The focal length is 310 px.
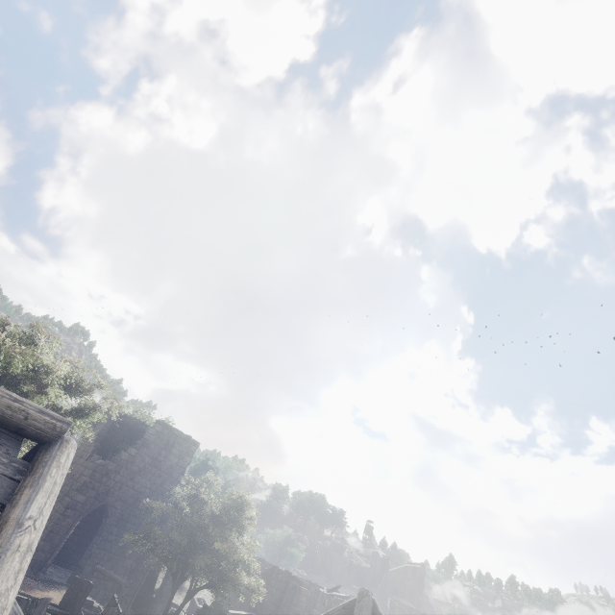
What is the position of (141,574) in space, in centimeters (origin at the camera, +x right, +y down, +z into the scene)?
(-1155, 1858, 2142)

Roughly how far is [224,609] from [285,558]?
79.0m

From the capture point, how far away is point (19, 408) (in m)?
4.50

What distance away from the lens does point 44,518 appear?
3.63 meters

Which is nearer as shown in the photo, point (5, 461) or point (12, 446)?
point (5, 461)

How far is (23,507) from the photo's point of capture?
3.53 meters

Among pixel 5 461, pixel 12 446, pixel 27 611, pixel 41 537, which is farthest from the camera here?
pixel 41 537

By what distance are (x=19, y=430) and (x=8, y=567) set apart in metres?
2.12

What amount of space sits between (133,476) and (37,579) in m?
6.43

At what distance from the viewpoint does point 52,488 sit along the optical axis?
3.96m

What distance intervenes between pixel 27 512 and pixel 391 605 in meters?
71.4

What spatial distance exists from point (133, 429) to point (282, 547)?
7577cm

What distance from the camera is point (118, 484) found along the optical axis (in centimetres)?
2050

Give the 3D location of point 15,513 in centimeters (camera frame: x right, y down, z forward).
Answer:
(-328, 232, 346)

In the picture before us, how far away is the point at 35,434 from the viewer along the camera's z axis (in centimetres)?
455

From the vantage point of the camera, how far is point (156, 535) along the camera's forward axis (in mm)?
16250

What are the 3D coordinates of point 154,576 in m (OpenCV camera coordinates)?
(-12.31, 21.58, 24.70)

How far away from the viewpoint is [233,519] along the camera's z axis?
17.6 metres

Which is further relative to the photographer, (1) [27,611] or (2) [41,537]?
(2) [41,537]

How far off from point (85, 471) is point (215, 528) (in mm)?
10552

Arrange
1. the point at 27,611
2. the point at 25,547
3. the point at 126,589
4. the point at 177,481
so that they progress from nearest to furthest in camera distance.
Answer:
the point at 25,547 < the point at 27,611 < the point at 126,589 < the point at 177,481

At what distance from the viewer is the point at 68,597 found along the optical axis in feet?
26.3

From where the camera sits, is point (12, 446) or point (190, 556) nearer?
point (12, 446)
